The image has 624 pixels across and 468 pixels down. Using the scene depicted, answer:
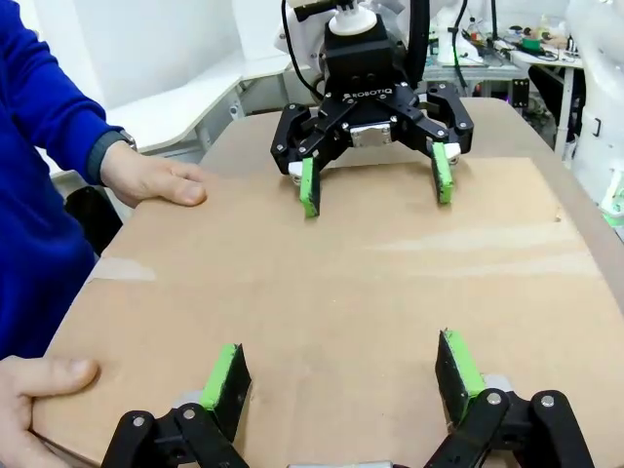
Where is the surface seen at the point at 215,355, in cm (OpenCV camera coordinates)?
(-4.8, 5.8, 16.7)

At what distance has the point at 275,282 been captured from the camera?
0.639 feet

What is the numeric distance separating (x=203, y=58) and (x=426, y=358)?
2.629 metres

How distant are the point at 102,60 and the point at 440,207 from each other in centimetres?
166.9

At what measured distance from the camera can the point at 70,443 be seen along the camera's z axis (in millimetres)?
132

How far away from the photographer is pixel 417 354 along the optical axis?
0.141 m

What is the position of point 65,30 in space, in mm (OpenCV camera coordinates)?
(-1085, -919, 1088)

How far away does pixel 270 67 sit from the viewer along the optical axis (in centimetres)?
154.7

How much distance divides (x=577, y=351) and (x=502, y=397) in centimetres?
7.8

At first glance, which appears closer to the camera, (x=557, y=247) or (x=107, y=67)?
(x=557, y=247)

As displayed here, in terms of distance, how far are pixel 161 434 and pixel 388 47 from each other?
267mm

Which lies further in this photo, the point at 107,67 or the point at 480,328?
the point at 107,67

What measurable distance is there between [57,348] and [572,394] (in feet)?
0.931

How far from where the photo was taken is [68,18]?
1048 millimetres

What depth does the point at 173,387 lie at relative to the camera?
15.5 centimetres

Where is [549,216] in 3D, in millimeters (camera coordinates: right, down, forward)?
(158, -15, 199)

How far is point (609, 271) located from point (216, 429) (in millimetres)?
378

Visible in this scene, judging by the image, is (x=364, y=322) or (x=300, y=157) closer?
(x=364, y=322)

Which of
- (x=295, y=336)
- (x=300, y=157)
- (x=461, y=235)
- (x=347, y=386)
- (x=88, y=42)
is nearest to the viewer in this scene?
(x=347, y=386)

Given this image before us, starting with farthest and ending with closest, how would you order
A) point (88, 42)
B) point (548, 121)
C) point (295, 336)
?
point (548, 121) > point (88, 42) > point (295, 336)

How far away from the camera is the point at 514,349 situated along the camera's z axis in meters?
0.131

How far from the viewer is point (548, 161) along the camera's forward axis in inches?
16.97

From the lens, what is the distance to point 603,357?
0.390 ft
